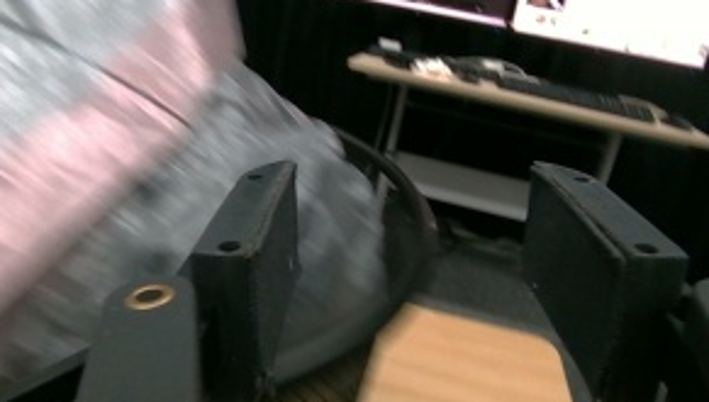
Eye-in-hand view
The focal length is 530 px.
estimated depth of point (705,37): 148.7 centimeters.
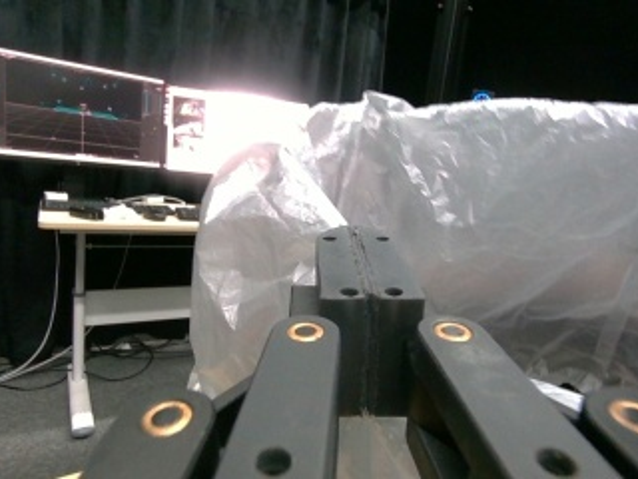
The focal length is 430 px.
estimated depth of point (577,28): 116.1 centimeters.
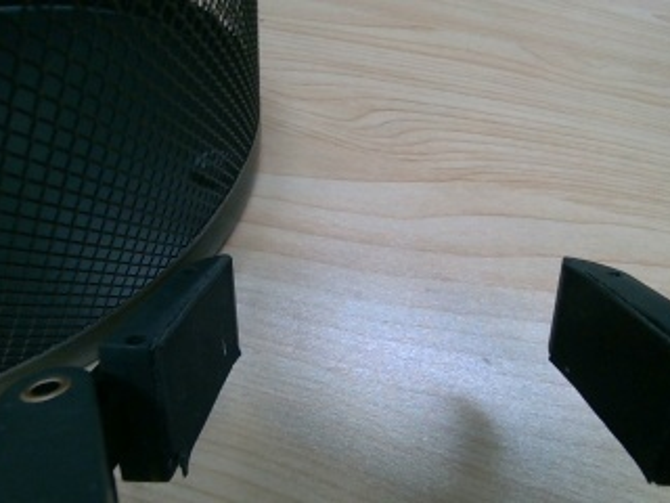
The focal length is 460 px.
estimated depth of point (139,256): 11.3 centimeters.
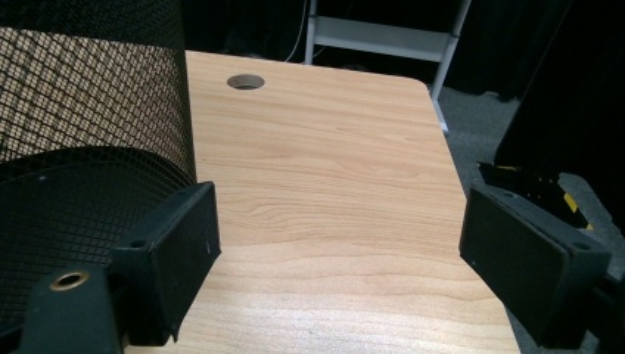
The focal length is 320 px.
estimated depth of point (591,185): 118.7 centimeters.
